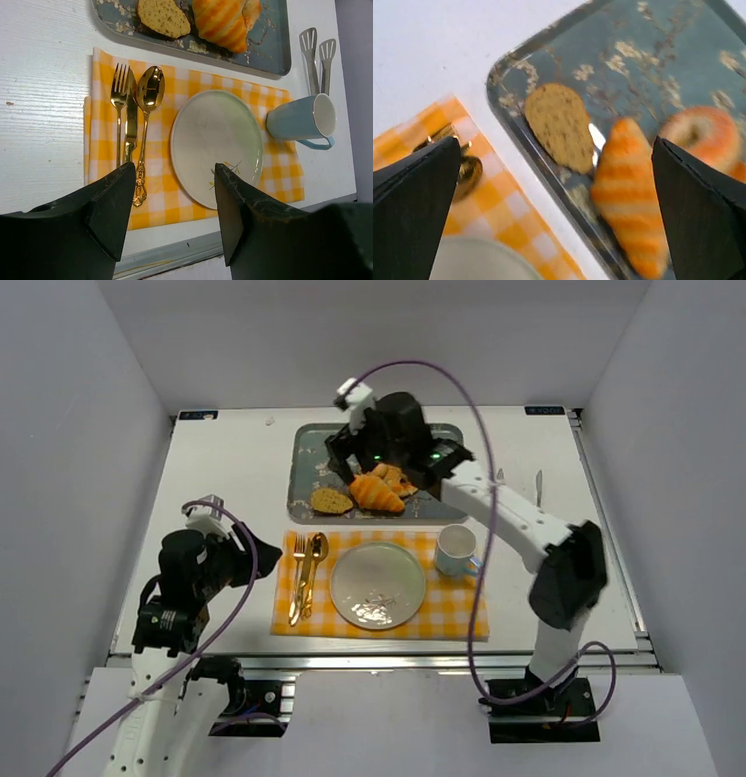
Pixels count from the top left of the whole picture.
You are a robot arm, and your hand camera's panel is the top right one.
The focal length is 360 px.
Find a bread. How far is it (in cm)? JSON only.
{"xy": [705, 136], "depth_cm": 35.4}
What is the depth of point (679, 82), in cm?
42.8
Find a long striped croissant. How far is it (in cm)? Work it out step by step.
Location: (630, 202)
Edges: (613, 126), (637, 273)
Size in the image = √((637 − 613)² + (273 − 126)²) = 149 px
True size ≈ 14.5 cm
Distance = focal length × true size ÷ size in the image = 360 × 14.5 ÷ 149 = 35.0 cm
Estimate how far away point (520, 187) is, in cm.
38.8
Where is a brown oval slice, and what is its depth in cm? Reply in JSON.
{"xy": [560, 124], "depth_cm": 38.4}
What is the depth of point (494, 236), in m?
0.368
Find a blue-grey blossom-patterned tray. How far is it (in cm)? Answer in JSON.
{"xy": [689, 37], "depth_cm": 44.5}
